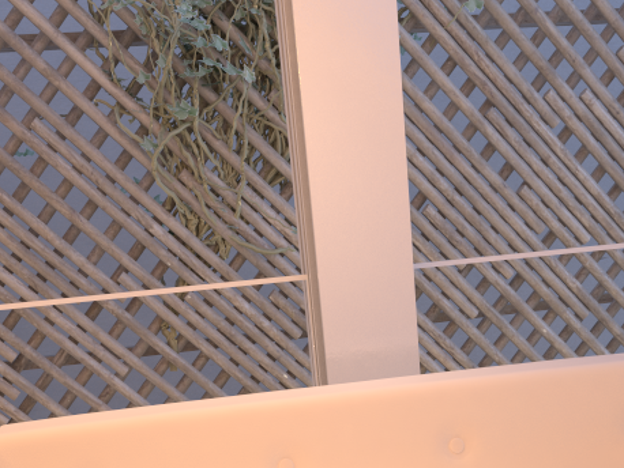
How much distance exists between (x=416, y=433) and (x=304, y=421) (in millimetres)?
143

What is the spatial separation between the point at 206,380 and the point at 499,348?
94 cm

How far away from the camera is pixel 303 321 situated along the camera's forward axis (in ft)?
11.3

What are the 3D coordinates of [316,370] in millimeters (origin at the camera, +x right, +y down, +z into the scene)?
(6, 210, 1920)

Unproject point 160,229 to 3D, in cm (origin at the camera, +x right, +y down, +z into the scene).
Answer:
(-41, 0, 334)

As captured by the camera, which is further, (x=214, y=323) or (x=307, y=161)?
(x=214, y=323)

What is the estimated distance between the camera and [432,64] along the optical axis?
3563mm

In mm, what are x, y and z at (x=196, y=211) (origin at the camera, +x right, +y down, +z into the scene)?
(-314, -48, 3372)

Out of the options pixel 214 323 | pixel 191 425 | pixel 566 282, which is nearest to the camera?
pixel 191 425

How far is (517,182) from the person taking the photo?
16.4 ft

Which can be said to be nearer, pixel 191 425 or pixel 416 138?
pixel 191 425

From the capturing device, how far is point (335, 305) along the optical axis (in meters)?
1.83

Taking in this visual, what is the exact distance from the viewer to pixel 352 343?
183 centimetres

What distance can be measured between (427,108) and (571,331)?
801 millimetres

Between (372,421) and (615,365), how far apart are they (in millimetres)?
333

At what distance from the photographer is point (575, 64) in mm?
3683

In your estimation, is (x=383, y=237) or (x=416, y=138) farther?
(x=416, y=138)

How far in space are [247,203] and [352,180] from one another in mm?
1613

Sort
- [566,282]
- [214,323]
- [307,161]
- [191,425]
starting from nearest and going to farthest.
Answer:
[191,425], [307,161], [214,323], [566,282]

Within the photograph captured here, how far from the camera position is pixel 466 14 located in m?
3.59

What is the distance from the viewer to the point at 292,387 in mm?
3419

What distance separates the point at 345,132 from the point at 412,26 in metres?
1.84

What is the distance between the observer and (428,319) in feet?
11.6
